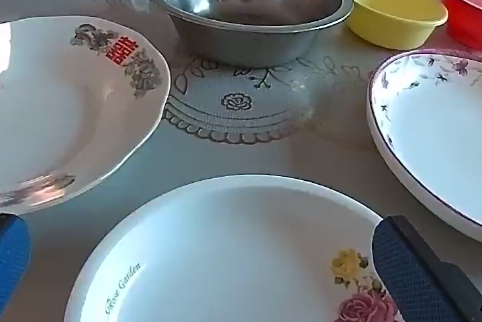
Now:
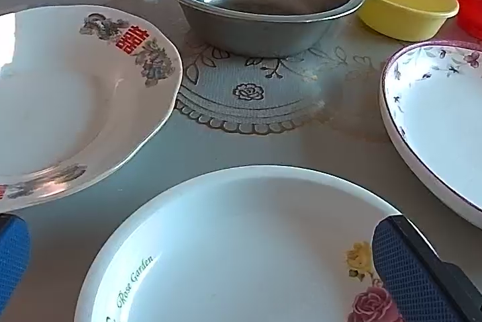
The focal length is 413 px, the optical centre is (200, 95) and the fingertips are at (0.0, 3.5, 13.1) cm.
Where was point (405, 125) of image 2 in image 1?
[392, 133]
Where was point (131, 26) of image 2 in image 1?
[121, 37]
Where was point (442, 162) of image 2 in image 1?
[429, 170]
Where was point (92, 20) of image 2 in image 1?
[82, 31]
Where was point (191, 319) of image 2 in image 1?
out of view
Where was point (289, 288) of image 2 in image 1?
[275, 296]
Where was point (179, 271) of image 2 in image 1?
[167, 279]
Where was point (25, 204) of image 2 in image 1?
[17, 211]
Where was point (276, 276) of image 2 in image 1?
[263, 285]
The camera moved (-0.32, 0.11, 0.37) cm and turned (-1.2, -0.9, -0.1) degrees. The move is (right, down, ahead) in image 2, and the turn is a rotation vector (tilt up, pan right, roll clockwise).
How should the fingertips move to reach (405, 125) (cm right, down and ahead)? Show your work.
Match in image 1: (392, 133)
Lens distortion: too large to triangulate
Estimated depth ≈ 24.7 cm
Right of the camera ≈ 13.5 cm
Down from the camera ≈ 2.0 cm
From the fingertips = (right, down, depth) - fingertips = (13.5, 2.0, 24.7) - (0.0, 3.5, 13.1) = (13.5, -1.5, 11.6) cm
Would closing now pinch that exact spot? no
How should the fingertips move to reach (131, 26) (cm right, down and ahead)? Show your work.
Match in image 1: (121, 37)
Lens distortion: small
With the camera's turn undone = (121, 37) rotated by (1.2, 0.9, 0.1) degrees = (128, 28)
Shift in x = 128 - 131 = -3 px, too small to triangulate
Estimated depth ≈ 28.3 cm
Right of the camera = (x - centre x) × depth / focal length = (131 - 200) × 28.3 / 413 = -4.7 cm
Down from the camera = (y - centre y) × depth / focal length = (26 - 95) × 28.3 / 413 = -4.7 cm
From the fingertips = (right, down, depth) - fingertips = (-4.7, -4.7, 28.3) - (0.0, 3.5, 13.1) = (-4.7, -8.2, 15.2) cm
Would closing now pinch that exact spot? no
